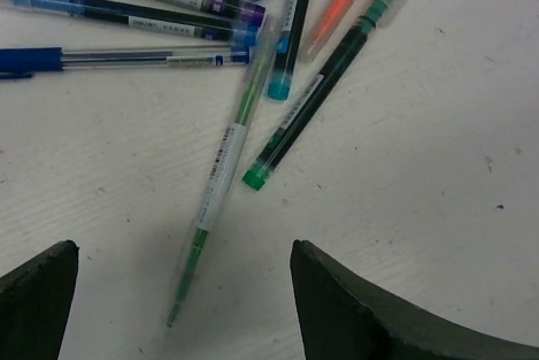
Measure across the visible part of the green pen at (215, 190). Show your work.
Actual size ≈ 14.7 cm
Endpoints: (168, 327), (276, 19)
Size in the image = √((276 - 168)² + (327 - 19)²) = 326 px
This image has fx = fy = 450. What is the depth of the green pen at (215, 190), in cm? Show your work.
Distance = focal length × actual size / size in the image = 450 × 14.7 / 326 = 20.3 cm
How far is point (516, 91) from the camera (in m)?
0.208
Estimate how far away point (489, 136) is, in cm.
20.6
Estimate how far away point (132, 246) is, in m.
0.200
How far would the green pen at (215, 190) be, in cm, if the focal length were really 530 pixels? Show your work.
Distance = focal length × actual size / size in the image = 530 × 14.7 / 326 = 23.9 cm
